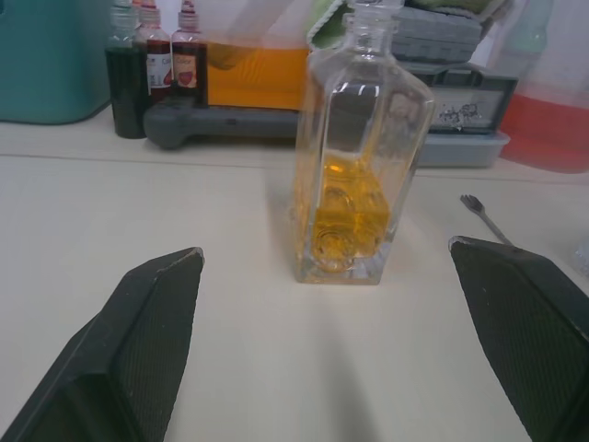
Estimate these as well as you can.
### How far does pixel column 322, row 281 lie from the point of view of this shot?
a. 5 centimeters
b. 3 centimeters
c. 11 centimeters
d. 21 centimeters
d

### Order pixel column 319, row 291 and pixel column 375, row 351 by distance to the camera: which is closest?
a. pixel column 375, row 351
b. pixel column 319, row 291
a

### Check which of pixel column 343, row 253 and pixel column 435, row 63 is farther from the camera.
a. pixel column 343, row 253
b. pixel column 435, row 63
b

